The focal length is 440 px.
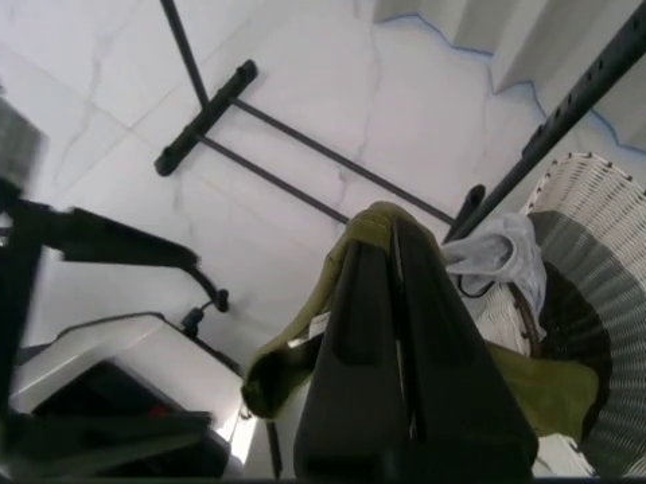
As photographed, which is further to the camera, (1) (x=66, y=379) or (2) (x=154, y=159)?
(2) (x=154, y=159)

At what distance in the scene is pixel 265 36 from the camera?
4.304 ft

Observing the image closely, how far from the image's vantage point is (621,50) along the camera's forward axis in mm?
445

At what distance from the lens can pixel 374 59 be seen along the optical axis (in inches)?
51.03

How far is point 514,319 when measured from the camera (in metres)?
0.575

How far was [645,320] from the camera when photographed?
732 mm

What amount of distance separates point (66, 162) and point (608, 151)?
1.489 m

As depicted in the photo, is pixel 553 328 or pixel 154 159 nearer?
pixel 553 328

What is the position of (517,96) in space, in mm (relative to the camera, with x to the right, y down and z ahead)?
(585, -440, 1268)

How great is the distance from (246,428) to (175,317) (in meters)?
0.394

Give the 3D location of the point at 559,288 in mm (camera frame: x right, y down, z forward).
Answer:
(513, 101, 912)

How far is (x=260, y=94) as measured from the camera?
4.060 feet

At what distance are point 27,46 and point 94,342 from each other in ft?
3.317

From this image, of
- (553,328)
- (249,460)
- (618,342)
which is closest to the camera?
(249,460)

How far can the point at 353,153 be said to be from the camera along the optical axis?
118.0cm

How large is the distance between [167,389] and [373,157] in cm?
76.0

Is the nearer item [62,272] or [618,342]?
[618,342]

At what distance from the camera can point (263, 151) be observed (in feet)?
3.852

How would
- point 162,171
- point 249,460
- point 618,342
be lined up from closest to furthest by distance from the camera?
point 249,460
point 618,342
point 162,171

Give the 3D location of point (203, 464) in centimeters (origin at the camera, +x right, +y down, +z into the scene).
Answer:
(-18.5, 34.8, 68.6)

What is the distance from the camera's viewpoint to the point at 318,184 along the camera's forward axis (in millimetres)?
1143

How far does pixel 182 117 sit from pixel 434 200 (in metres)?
0.716

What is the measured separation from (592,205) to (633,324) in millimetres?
240
